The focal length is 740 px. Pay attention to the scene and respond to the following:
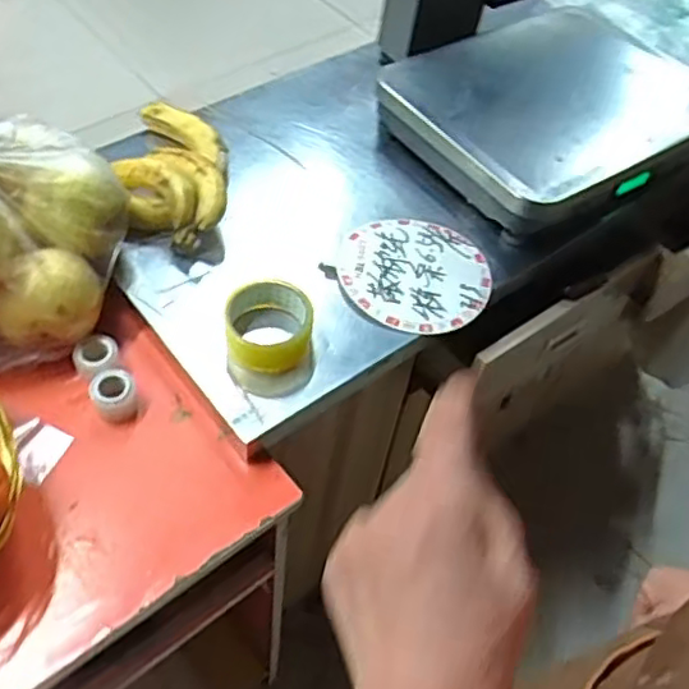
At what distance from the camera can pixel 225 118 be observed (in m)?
0.987

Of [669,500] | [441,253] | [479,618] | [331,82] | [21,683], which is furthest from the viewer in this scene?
[669,500]

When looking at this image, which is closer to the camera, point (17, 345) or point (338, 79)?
point (17, 345)

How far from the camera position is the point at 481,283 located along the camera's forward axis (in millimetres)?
842

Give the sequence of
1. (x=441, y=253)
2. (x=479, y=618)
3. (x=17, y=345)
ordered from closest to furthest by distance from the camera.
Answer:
(x=479, y=618) → (x=17, y=345) → (x=441, y=253)

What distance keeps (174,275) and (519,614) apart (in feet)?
1.951

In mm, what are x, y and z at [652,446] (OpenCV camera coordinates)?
(712, 235, 1800)

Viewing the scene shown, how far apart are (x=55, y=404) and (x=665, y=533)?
1437mm

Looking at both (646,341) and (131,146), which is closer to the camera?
(131,146)

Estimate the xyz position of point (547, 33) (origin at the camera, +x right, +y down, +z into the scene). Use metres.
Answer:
(0.293, -0.449, 1.081)

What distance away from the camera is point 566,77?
0.988 meters

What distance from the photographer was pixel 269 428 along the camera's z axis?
0.704 meters

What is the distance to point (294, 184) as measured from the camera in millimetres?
925

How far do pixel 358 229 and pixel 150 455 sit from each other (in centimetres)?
35.3

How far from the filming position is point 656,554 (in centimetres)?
168.4

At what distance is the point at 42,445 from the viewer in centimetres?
70.1

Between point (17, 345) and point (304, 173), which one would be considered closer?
point (17, 345)

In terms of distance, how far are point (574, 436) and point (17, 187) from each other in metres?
1.377

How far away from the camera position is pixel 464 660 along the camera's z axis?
29.5 centimetres

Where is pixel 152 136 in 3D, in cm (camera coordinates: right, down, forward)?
(-24.9, -27.0, 94.0)

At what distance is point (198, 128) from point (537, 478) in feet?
3.621

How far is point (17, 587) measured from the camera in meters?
0.644

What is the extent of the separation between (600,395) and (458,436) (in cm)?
170.8
